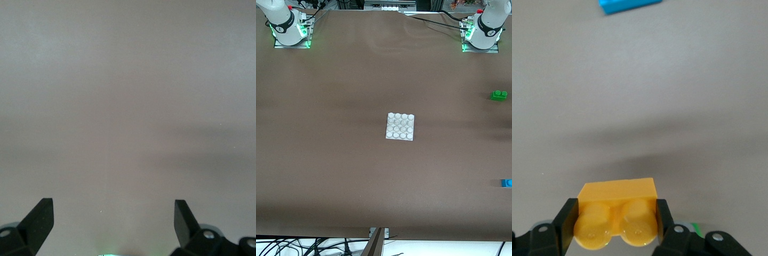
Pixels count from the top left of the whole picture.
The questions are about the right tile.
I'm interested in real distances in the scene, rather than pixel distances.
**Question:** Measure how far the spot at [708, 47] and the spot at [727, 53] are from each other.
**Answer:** 0.031 metres

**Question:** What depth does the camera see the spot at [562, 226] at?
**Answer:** 0.120 metres

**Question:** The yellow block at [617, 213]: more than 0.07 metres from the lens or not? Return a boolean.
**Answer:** true

